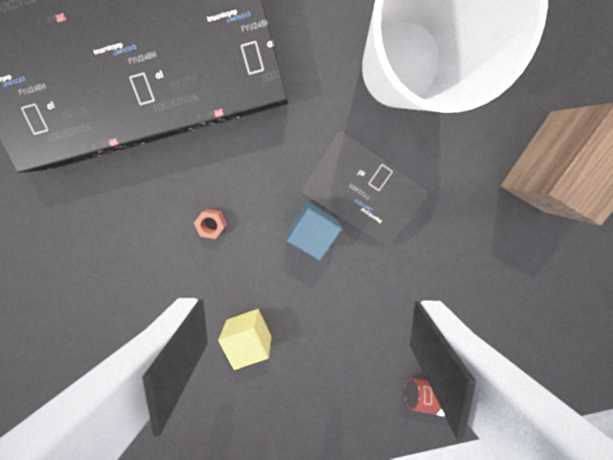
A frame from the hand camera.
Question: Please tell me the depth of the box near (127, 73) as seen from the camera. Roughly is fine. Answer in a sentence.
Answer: The z-distance from the camera to the box near (127, 73) is 18 cm.

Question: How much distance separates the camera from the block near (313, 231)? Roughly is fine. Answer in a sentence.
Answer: In camera coordinates, the block near (313, 231) has a depth of 20 cm.

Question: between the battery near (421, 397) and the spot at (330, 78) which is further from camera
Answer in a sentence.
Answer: Comparing the battery near (421, 397) with the spot at (330, 78), the object at greater depth is the battery near (421, 397).

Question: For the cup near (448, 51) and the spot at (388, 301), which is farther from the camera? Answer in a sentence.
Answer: Comparing the spot at (388, 301) and the cup near (448, 51), the more distant object is the spot at (388, 301).

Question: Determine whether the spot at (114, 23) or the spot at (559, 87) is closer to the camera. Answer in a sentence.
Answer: Between the spot at (114, 23) and the spot at (559, 87), the one closer to the camera is the spot at (114, 23).

